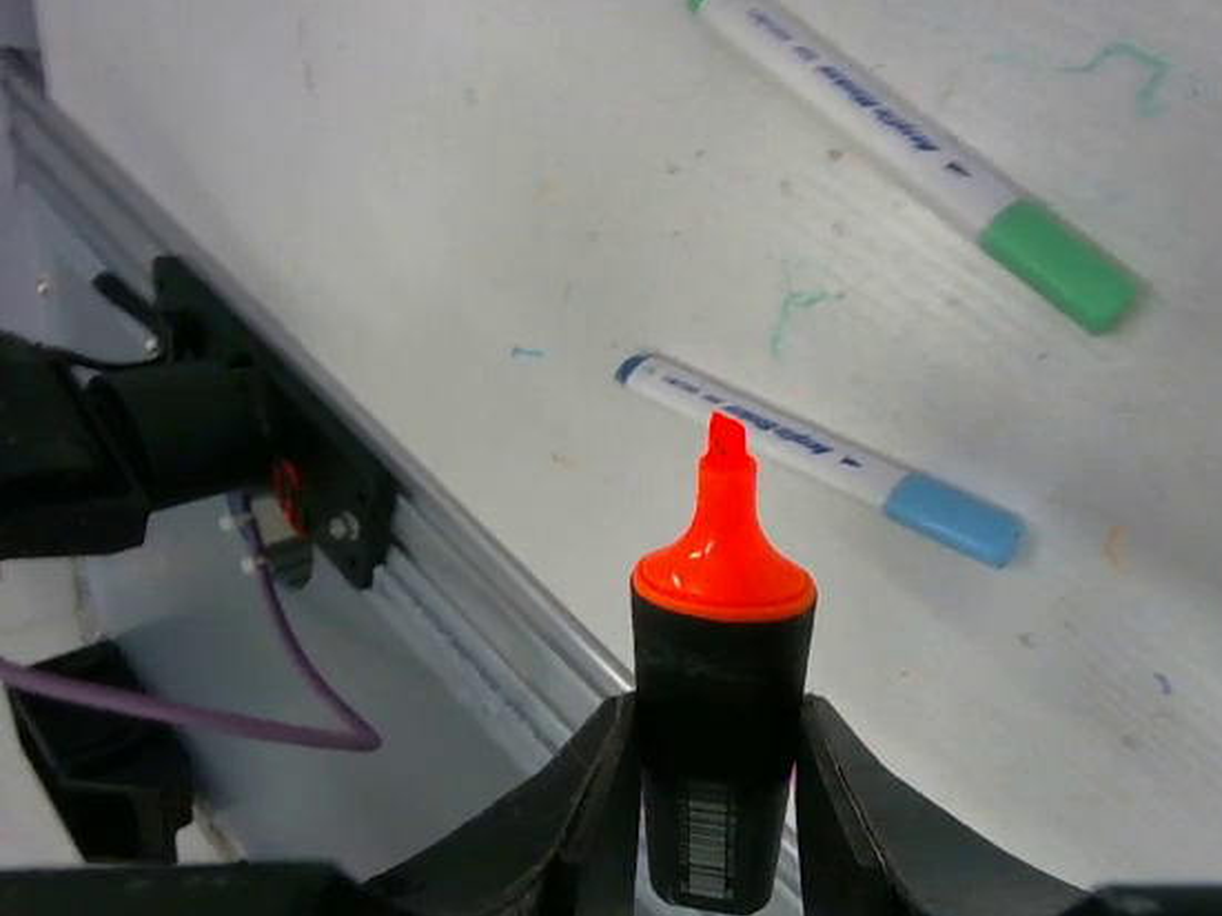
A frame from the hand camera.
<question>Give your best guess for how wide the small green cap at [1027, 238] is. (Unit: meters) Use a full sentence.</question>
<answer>The breadth of the small green cap at [1027, 238] is about 0.014 m.</answer>
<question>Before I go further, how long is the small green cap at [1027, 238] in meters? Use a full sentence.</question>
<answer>The estimated length of the small green cap at [1027, 238] is 0.031 m.</answer>
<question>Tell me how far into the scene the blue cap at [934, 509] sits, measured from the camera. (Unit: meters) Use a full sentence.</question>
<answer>In camera coordinates, the blue cap at [934, 509] has a depth of 0.206 m.</answer>
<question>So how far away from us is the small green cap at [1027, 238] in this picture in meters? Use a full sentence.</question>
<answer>The camera sees the small green cap at [1027, 238] at a depth of 0.172 m.</answer>
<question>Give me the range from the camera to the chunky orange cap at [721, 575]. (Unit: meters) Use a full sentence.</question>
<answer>The depth of the chunky orange cap at [721, 575] is 0.119 m.</answer>
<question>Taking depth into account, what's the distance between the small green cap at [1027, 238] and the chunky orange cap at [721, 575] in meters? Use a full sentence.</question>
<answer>The distance of the small green cap at [1027, 238] from the chunky orange cap at [721, 575] is about 0.103 m.</answer>
